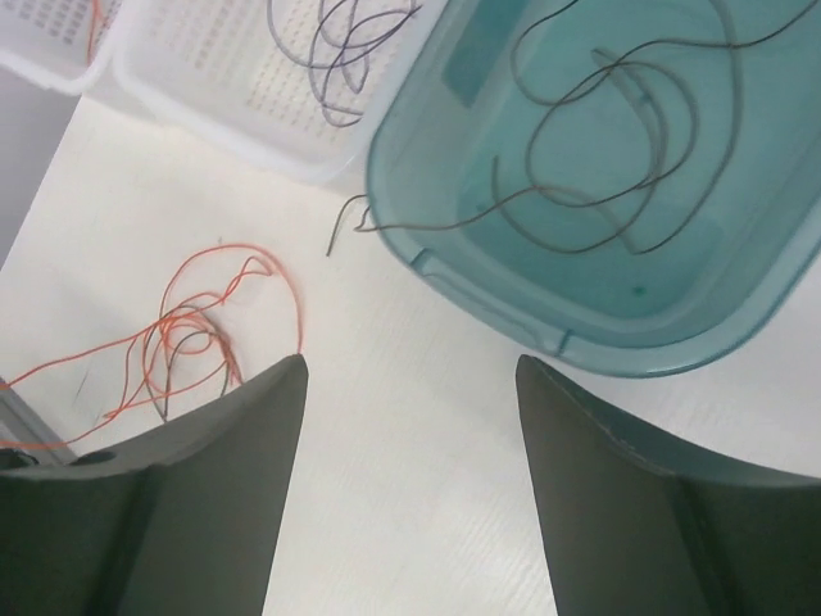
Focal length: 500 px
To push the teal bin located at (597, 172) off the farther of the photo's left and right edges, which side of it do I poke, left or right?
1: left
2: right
2
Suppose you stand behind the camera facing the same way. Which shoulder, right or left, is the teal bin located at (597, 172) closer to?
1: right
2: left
1
